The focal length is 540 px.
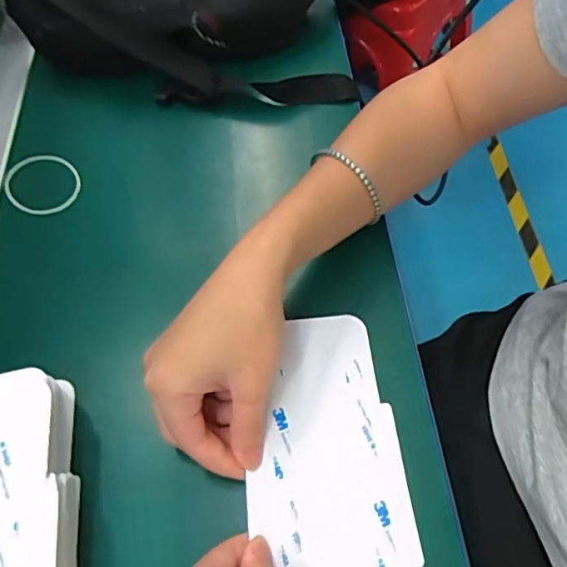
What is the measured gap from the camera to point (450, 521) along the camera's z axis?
31.0 centimetres

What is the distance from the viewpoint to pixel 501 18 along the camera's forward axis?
327mm

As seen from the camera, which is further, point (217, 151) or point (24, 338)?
point (217, 151)

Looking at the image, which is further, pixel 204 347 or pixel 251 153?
pixel 251 153

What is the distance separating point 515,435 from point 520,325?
0.092 meters

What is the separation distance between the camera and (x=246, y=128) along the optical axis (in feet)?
1.505

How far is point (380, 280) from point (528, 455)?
6.73 inches

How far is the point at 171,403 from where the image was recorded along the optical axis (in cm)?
28.2

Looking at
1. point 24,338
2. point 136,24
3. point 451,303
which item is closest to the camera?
point 24,338

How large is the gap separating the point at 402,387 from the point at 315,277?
90mm

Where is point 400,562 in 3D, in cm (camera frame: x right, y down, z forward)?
(6.3, 14.6, 29.3)

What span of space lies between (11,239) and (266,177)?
7.62 inches

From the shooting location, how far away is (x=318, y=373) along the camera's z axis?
1.125ft

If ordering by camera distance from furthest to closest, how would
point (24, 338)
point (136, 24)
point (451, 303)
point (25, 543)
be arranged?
point (451, 303) > point (136, 24) > point (24, 338) > point (25, 543)

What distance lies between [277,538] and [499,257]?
3.259 feet

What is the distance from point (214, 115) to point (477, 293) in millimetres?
832

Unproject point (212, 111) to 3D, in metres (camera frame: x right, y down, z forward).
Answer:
(-0.060, -0.150, 0.461)

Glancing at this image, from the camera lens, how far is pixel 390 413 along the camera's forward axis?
0.330 m

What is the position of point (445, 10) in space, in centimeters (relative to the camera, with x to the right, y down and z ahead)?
(31.3, -52.8, 97.3)

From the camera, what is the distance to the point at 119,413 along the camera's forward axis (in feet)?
1.159

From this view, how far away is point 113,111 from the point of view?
0.466 meters

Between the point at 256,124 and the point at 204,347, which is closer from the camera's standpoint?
the point at 204,347

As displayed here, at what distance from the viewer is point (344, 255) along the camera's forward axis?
14.26 inches
